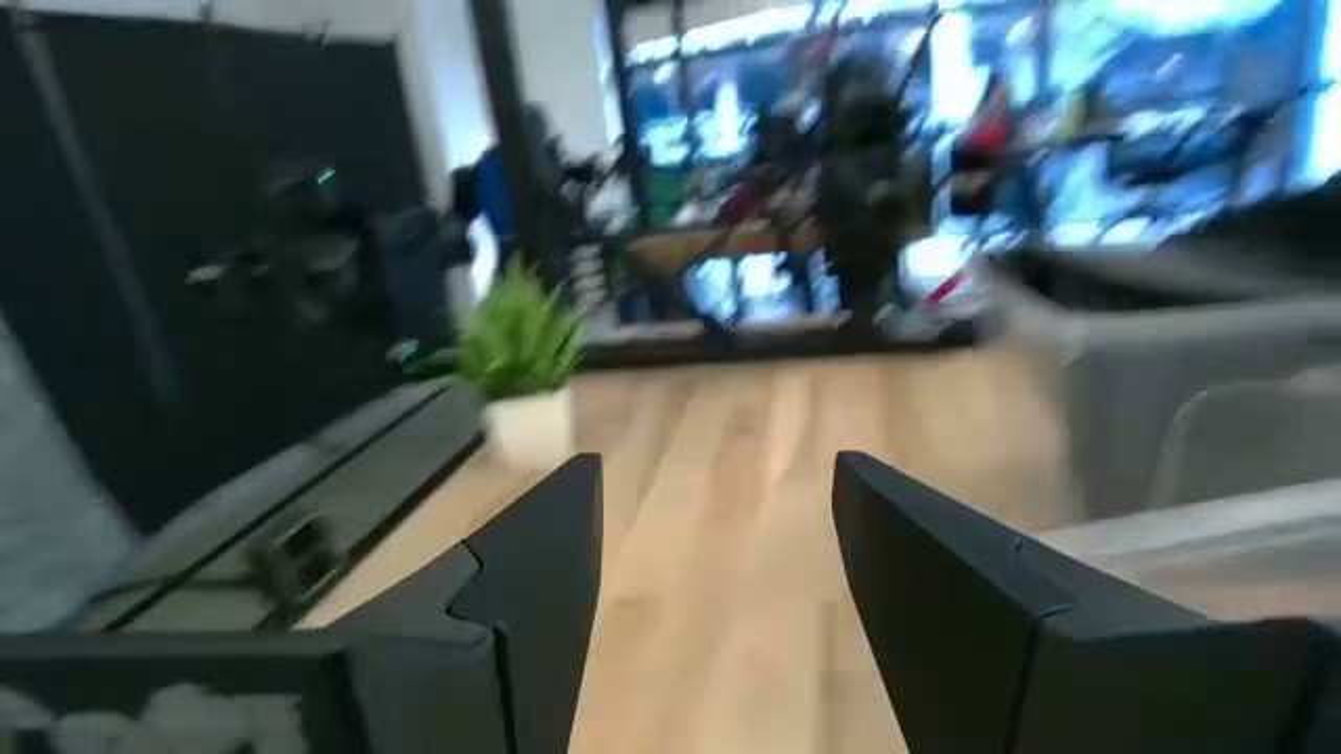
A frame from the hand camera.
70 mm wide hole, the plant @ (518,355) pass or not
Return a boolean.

False

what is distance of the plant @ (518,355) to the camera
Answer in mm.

554

